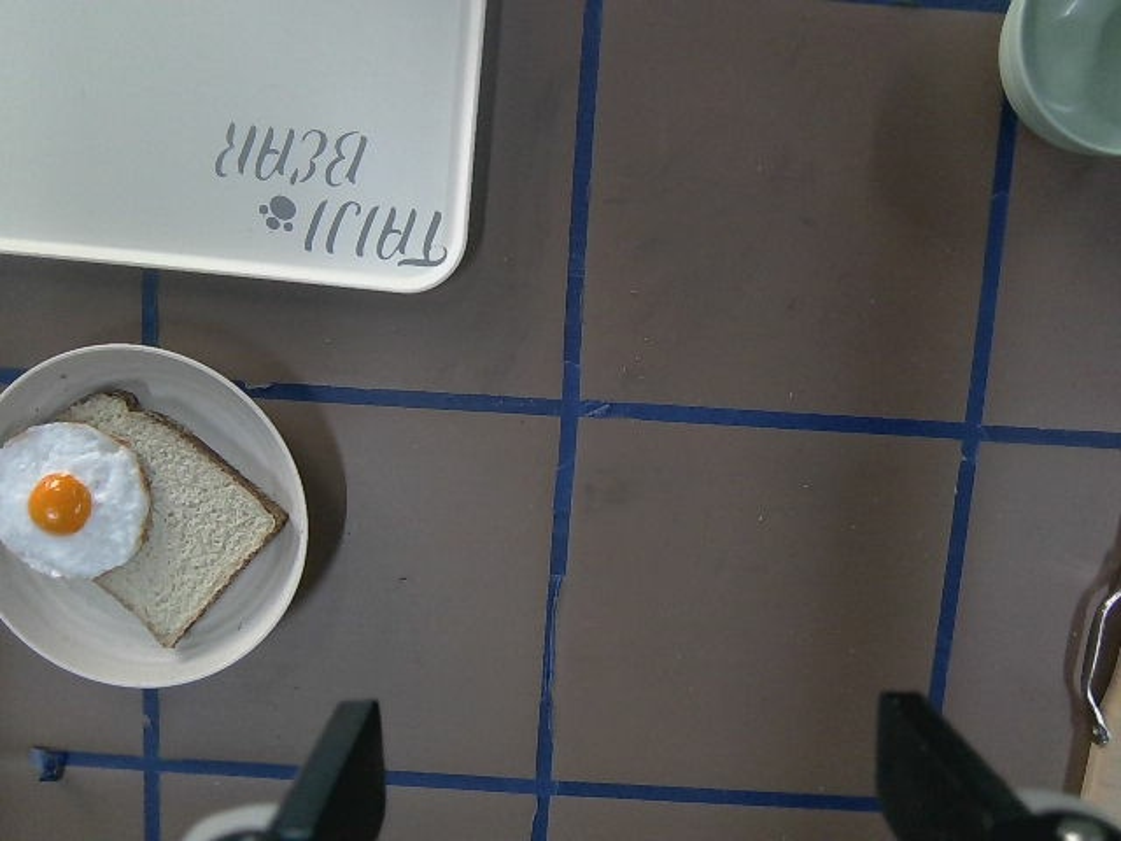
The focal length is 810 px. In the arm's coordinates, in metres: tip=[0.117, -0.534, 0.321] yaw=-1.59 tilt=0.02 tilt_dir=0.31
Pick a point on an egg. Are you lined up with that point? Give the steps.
Egg: pixel (76, 503)
Going straight down, the gripper lands at: (590, 478)
Offset right in the picture ≈ -0.288 m
Offset up in the picture ≈ -0.005 m
Picture right, in the arm's axes = (cos(yaw), sin(yaw)) = (cos(-1.59), sin(-1.59)) = (-0.019, -1.000)
Picture up, in the arm's axes = (-sin(yaw), cos(yaw)) = (1.000, -0.019)
Move = offset right * picture right + offset up * picture up = -0.288 * (-0.019, -1.000) + (-0.005) * (1.000, -0.019) = (0.000, 0.288) m
Target = tip + move = (0.117, -0.534) + (0.000, 0.288) = (0.117, -0.246) m
Distance to move = sqrt(0.000^2 + 0.288^2) = 0.288 m
Lined up (within 0.02 m)? 0.288 >= 0.02, so no
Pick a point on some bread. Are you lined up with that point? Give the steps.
Bread: pixel (212, 521)
Going straight down, the gripper lands at: (590, 478)
Offset right in the picture ≈ -0.217 m
Offset up in the picture ≈ -0.018 m
Picture right, in the arm's axes = (cos(yaw), sin(yaw)) = (cos(-1.59), sin(-1.59)) = (-0.019, -1.000)
Picture up, in the arm's axes = (-sin(yaw), cos(yaw)) = (1.000, -0.019)
Move = offset right * picture right + offset up * picture up = -0.217 * (-0.019, -1.000) + (-0.018) * (1.000, -0.019) = (-0.014, 0.217) m
Target = tip + move = (0.117, -0.534) + (-0.014, 0.217) = (0.103, -0.317) m
Distance to move = sqrt((-0.014)^2 + 0.217^2) = 0.217 m
Lined up (within 0.02 m)? 0.217 >= 0.02, so no
